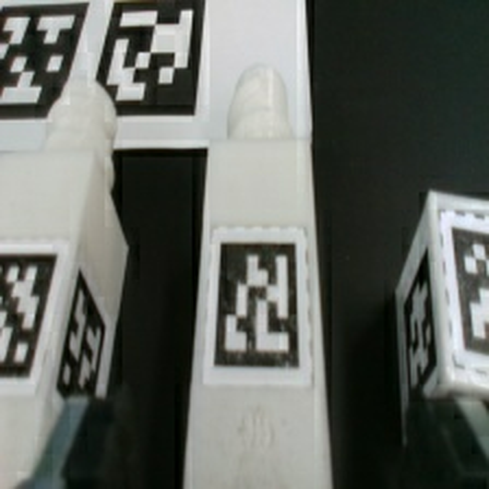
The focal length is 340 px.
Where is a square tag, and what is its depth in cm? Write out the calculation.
Pixel: (256, 328)
Edge pixels: (208, 305), (306, 305)
Size in the image = 306 - 208 = 98 px
True size ~ 2.3 cm
Depth = focal length * true size / size in the image = 340 * 2.3 / 98 = 8.0 cm
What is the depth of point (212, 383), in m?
0.075
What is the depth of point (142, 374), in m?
0.111
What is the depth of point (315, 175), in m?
0.136
